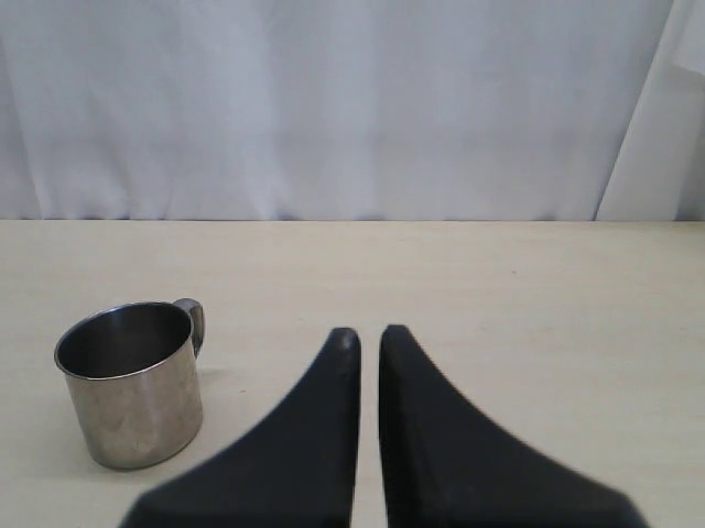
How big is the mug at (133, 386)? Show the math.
True span ~ 11.0 cm
Opposite edges: (126, 304), (140, 467)
Apparent span = sqrt((140 - 126)**2 + (467 - 304)**2) = 164 px
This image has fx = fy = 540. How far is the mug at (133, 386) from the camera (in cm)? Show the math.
Distance = focal length * true span / apparent span = 540 * 11.0 / 164 = 36.2 cm
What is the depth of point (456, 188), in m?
0.71
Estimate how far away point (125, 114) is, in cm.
65.6
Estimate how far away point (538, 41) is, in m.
0.62
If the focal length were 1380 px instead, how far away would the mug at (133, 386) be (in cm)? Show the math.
Distance = focal length * true span / apparent span = 1380 * 11.0 / 164 = 92.6 cm
